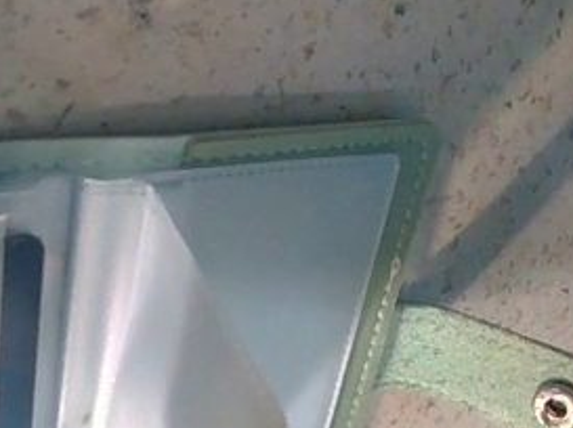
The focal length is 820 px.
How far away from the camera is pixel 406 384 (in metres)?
0.184

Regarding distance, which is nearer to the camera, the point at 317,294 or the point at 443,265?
the point at 317,294

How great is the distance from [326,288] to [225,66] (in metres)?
0.045

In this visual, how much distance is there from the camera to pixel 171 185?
0.111 m

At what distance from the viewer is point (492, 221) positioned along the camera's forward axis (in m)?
0.195

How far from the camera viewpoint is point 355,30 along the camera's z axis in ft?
0.452

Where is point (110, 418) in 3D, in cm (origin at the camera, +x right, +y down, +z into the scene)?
(-2.6, 3.0, 11.7)

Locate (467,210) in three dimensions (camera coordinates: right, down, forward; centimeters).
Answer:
(3.9, 0.0, 18.5)

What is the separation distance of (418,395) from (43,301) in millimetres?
126

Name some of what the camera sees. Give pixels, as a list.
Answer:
- clear sleeve leaf (158, 370)

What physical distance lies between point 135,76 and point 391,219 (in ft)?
0.194

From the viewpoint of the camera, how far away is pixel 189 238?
0.383ft

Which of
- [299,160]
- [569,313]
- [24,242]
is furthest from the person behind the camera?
[569,313]

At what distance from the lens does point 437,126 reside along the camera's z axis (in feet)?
0.519

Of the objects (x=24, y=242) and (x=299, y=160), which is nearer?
(x=24, y=242)

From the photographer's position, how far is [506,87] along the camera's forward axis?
0.580 feet

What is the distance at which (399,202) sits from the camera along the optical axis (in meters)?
0.150
